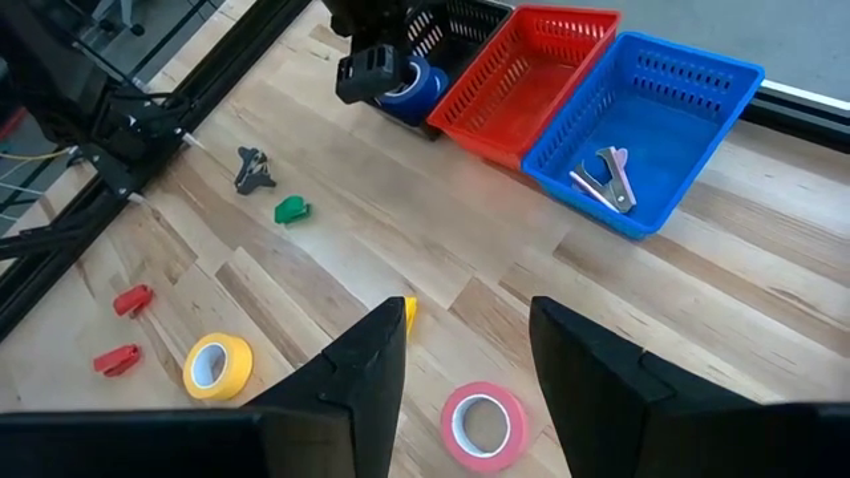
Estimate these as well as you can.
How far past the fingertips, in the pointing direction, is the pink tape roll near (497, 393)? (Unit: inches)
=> 6.4 in
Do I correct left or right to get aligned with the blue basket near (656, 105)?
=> right
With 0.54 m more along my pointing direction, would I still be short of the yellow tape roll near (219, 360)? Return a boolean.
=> false
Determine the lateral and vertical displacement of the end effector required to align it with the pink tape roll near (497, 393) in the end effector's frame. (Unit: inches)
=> right 1.4 in, then down 6.4 in
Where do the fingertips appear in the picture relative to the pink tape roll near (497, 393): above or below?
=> above
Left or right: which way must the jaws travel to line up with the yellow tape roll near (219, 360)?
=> left
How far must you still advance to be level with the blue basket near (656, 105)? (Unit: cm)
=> 30.5 cm
